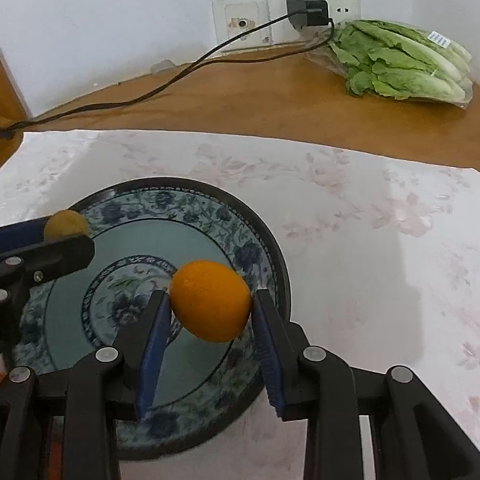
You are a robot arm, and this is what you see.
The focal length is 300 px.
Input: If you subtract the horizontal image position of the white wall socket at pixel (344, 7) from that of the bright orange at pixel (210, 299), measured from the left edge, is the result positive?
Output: no
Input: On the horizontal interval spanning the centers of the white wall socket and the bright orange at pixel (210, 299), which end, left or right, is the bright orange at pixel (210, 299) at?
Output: left
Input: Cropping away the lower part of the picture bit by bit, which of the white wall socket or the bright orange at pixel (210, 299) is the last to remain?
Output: the white wall socket
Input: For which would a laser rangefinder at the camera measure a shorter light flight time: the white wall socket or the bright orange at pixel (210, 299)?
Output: the bright orange
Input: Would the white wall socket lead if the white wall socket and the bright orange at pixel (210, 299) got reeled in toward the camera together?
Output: no
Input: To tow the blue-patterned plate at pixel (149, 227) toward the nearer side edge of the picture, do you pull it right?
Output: no
